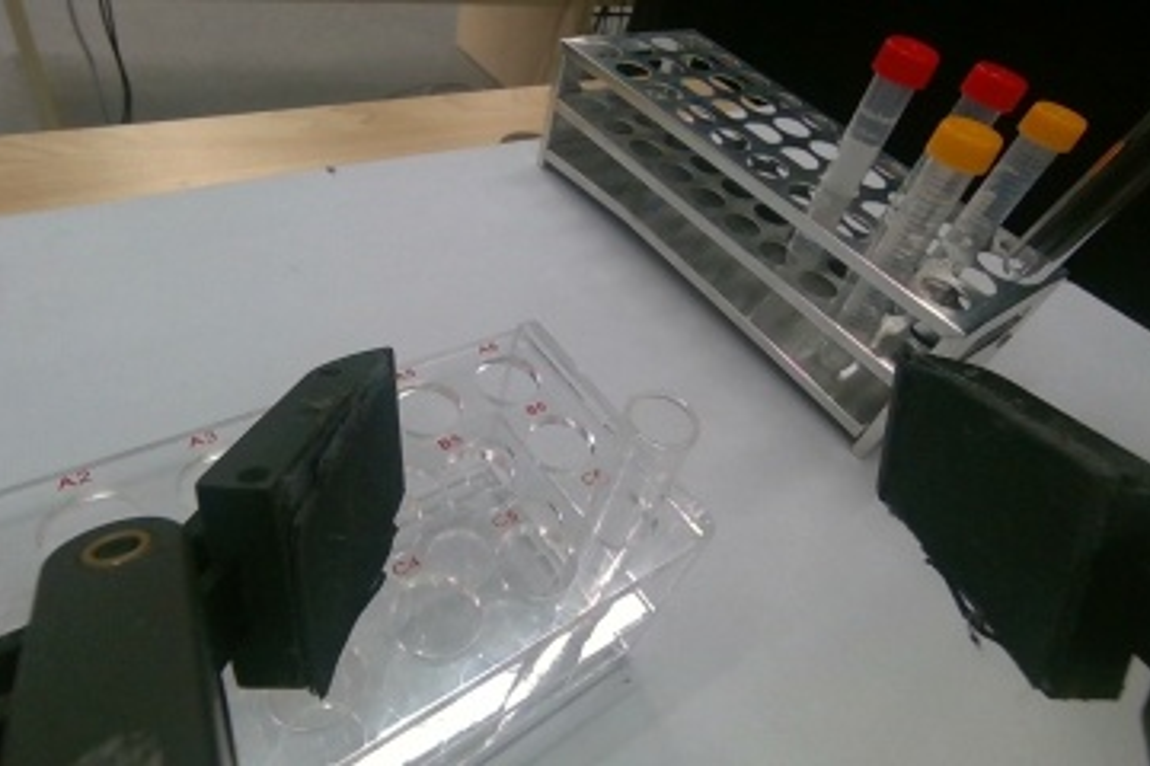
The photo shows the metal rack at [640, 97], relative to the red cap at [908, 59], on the left.
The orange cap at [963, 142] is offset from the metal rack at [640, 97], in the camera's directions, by 9.7 centimeters to the right, 5.6 centimeters down and 10.1 centimeters back.
